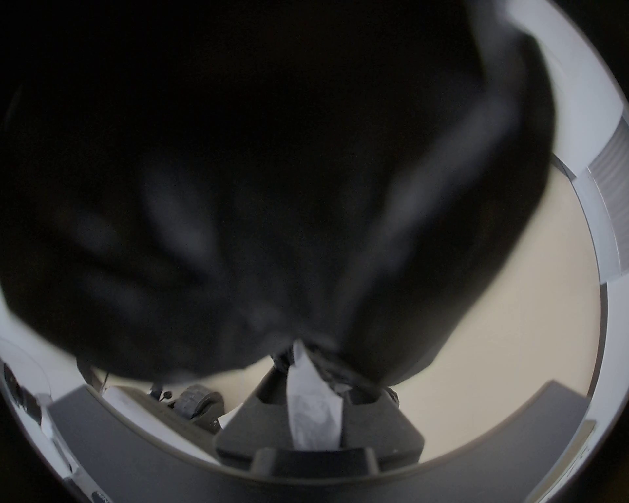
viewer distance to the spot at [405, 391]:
0.248m
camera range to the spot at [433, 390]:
0.237m
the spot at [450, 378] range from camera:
0.232m
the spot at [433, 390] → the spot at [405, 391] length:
0.066m
